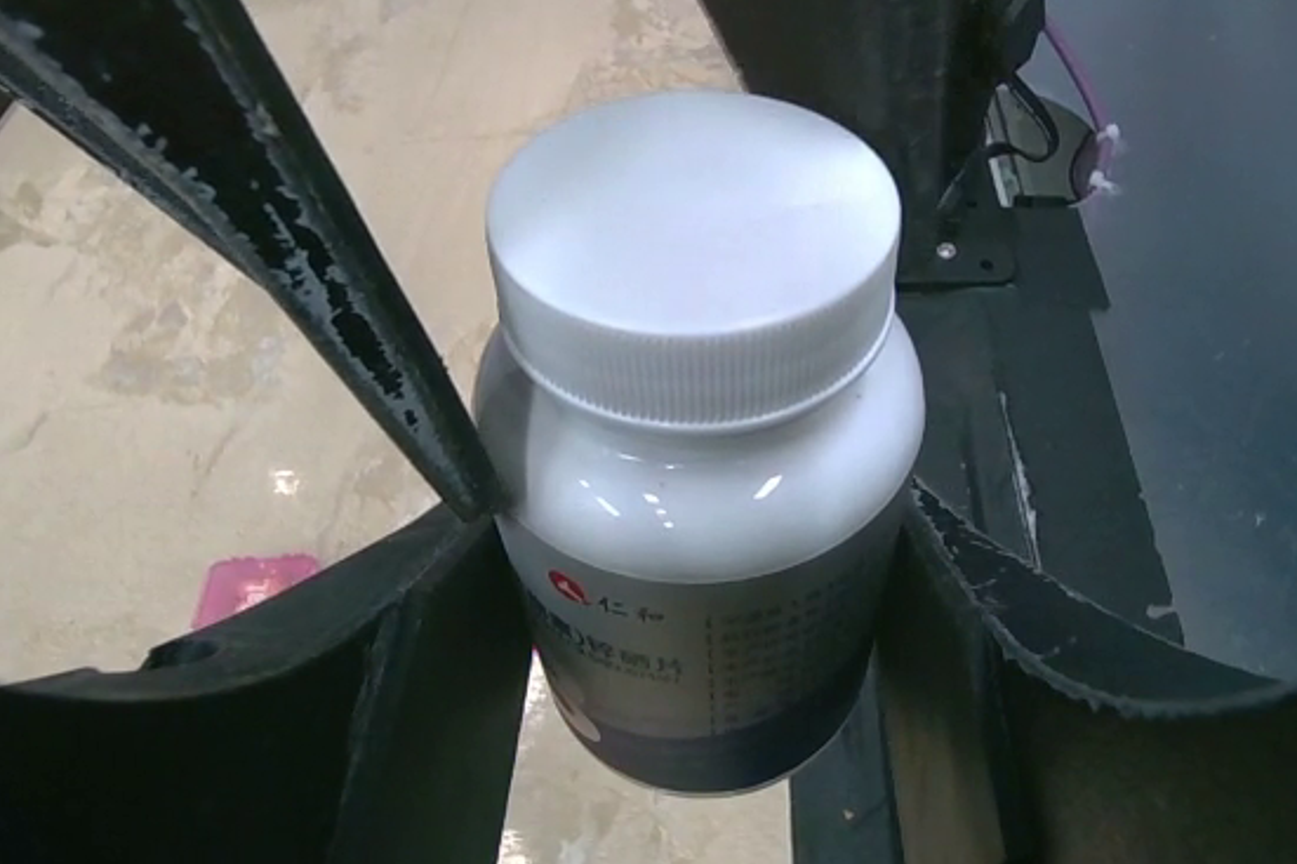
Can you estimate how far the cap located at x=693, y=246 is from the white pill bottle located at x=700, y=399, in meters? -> 0.013
